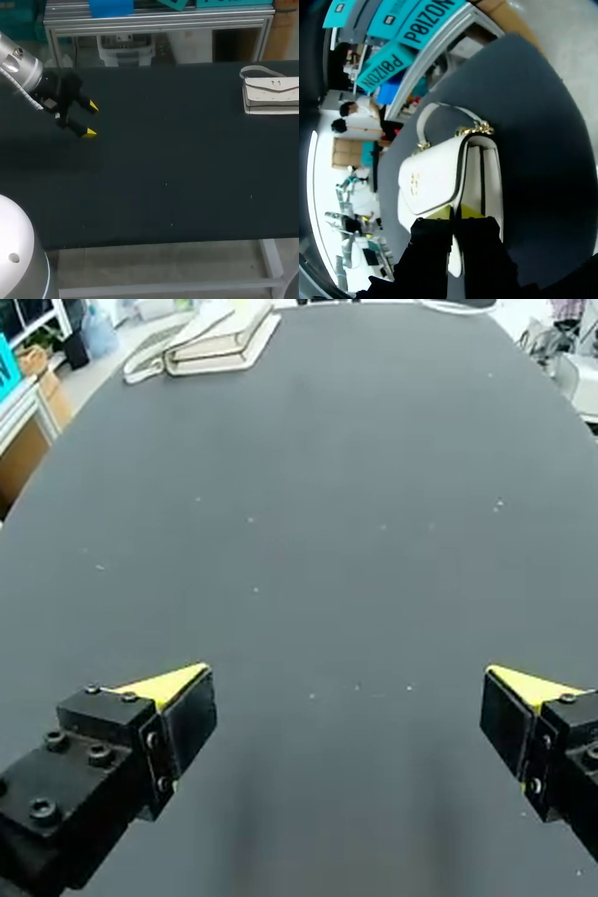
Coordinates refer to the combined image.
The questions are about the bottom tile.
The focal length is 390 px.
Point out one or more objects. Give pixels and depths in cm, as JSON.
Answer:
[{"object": "bag", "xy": [209, 337], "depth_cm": 46.4}]

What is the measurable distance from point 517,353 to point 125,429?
571mm

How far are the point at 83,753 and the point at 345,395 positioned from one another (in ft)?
1.427

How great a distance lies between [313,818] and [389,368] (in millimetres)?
489

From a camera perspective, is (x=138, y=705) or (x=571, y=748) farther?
(x=138, y=705)

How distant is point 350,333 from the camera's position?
0.503 m

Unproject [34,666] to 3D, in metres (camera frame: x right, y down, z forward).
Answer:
(-0.223, 0.066, 0.272)

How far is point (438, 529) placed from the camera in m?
0.287

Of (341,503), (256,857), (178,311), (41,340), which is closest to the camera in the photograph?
(256,857)

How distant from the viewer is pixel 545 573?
0.251 m

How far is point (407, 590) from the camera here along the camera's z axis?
264 millimetres

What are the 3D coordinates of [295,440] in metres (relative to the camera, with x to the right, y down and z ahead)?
(-0.006, -0.155, 0.368)

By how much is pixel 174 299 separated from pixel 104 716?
13.738 feet

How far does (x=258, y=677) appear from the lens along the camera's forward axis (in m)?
0.248

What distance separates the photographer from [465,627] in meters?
0.243

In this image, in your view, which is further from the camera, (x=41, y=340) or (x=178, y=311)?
(x=178, y=311)

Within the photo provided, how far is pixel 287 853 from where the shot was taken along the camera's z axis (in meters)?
0.188

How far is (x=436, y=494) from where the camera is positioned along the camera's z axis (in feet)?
1.002
